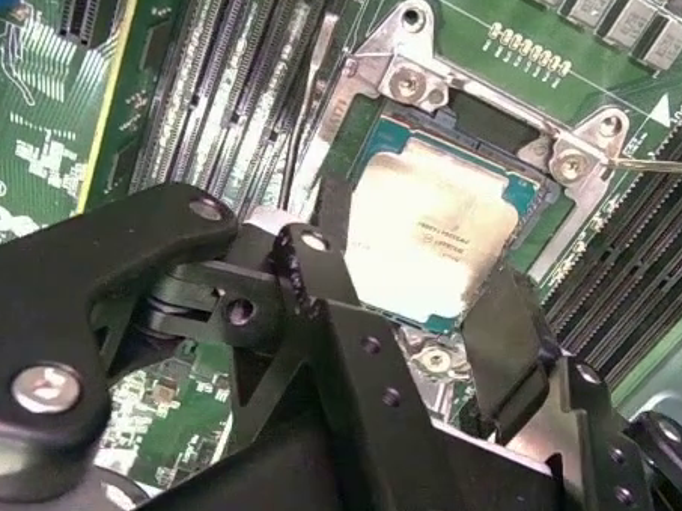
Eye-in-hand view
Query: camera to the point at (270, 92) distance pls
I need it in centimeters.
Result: 15.1 centimeters
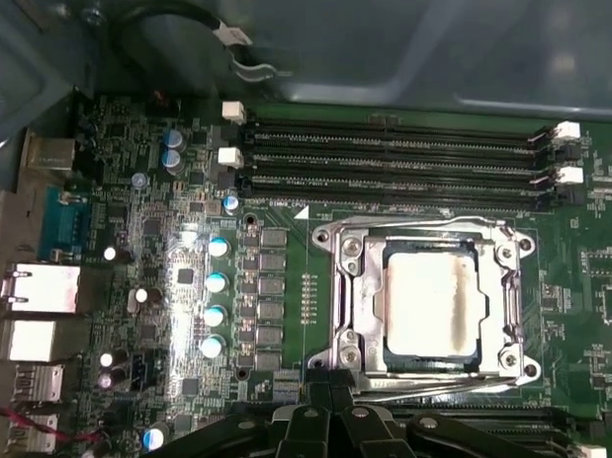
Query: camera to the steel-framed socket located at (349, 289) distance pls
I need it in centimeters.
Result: 16.9 centimeters
